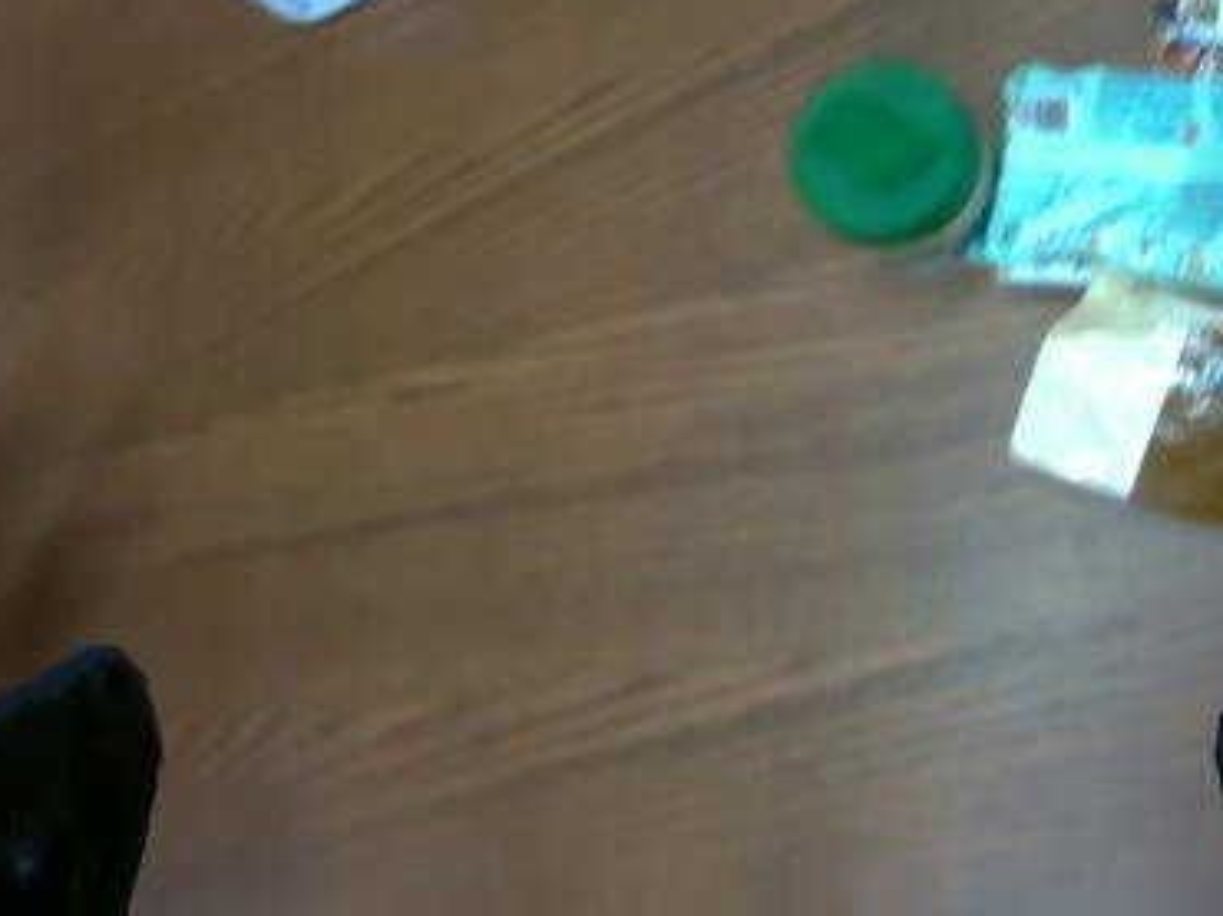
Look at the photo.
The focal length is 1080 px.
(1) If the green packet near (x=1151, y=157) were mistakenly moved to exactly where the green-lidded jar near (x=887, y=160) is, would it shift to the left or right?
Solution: left
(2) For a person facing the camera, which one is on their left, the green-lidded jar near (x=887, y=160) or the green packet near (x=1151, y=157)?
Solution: the green packet
